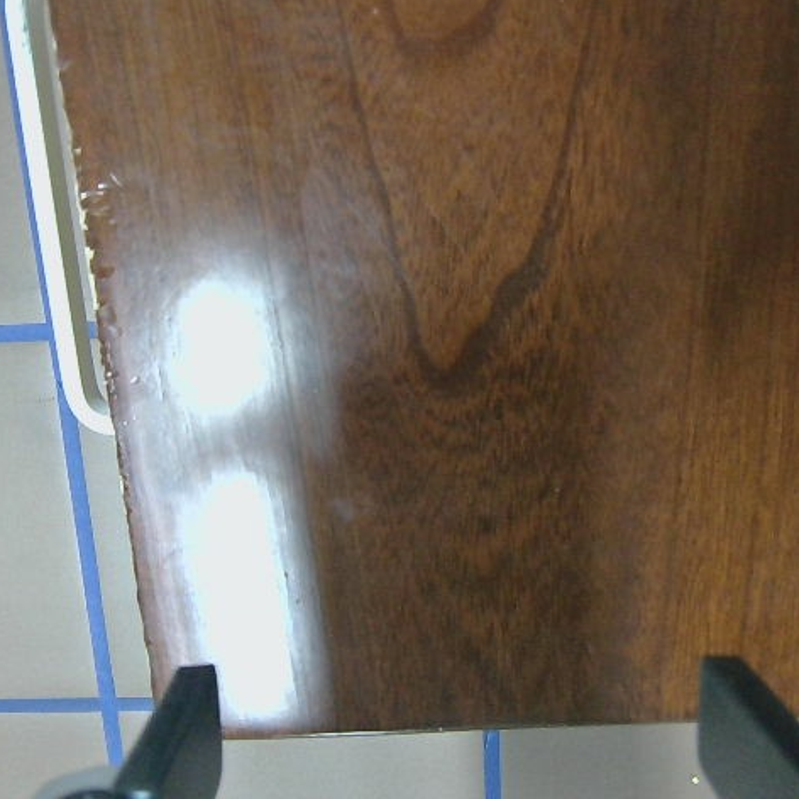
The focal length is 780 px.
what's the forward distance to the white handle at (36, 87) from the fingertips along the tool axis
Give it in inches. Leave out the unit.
4.8

